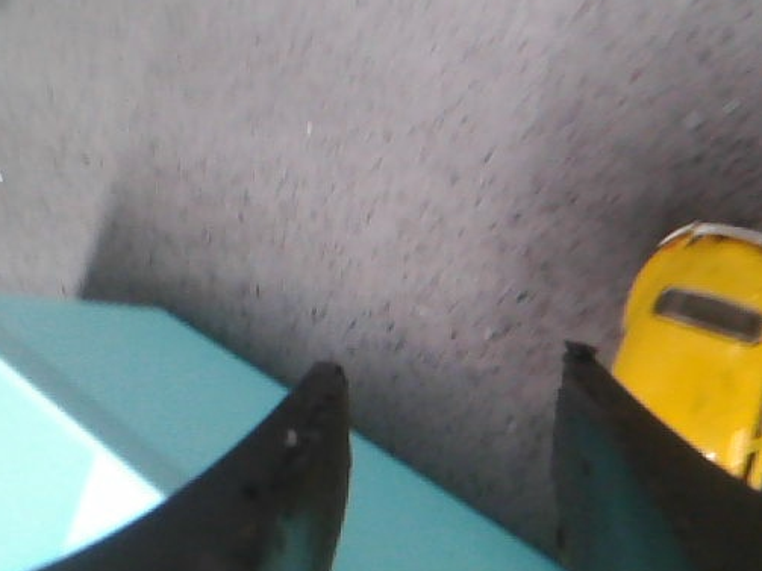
Question: To grab the yellow beetle, do I steer left or right?
Answer: Right, judging by the image.

Question: How far ahead along the tool axis is the yellow beetle from the TCP?
Answer: 63 millimetres forward.

